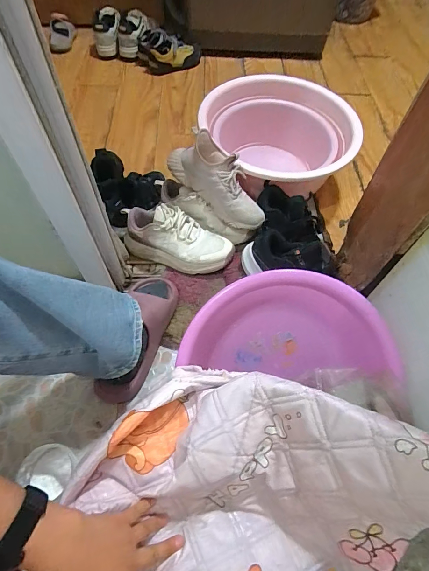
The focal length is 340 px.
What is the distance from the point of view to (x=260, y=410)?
43.3 centimetres

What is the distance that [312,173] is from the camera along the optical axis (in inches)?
28.73

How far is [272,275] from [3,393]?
1.804ft

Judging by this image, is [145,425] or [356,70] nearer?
[145,425]

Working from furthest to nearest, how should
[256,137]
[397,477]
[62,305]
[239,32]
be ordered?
[239,32] > [256,137] > [62,305] > [397,477]

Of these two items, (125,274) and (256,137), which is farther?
(256,137)

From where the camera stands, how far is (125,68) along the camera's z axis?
1.182 meters

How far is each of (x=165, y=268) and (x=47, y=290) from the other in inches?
14.98

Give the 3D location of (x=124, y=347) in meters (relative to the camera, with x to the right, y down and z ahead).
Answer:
(-0.139, 0.095, 0.523)

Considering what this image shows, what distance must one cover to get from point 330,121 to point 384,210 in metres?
0.491

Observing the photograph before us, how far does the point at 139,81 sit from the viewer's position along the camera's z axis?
1.137 meters

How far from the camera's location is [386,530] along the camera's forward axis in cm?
40.5

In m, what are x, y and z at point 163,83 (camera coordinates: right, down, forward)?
(-0.172, -0.681, 1.141)

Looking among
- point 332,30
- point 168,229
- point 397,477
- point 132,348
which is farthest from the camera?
point 332,30

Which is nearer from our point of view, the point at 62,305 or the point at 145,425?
the point at 62,305

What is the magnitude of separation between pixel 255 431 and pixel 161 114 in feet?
3.268

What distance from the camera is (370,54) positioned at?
1.328 meters

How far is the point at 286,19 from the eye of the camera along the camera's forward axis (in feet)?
3.866

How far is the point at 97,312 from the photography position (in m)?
0.481

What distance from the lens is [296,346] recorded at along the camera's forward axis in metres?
0.623

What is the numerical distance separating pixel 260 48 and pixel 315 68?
220 millimetres

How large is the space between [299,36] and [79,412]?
139.5 centimetres

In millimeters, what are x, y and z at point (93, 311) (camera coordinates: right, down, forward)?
(-169, 37, 473)
